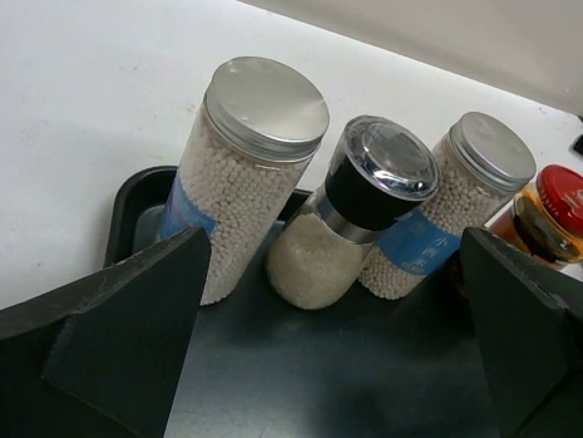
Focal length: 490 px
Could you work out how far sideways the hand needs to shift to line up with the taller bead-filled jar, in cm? left: 3.8
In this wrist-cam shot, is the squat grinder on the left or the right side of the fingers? right
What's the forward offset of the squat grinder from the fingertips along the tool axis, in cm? 7.9
